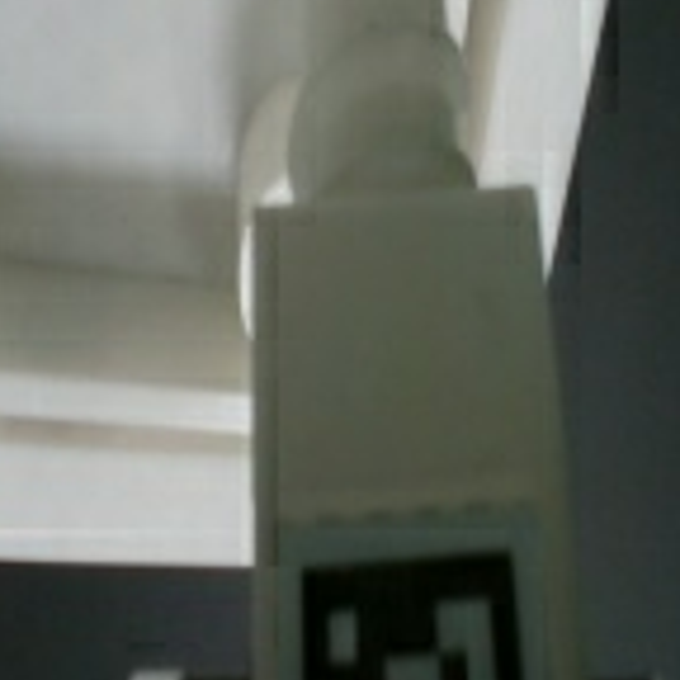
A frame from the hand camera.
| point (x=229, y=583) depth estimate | 8.9 in. |
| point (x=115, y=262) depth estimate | 7.3 in. |
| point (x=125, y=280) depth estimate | 7.2 in. |
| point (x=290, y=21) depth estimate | 6.7 in. |
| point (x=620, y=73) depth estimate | 7.3 in. |
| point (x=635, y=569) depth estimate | 9.7 in. |
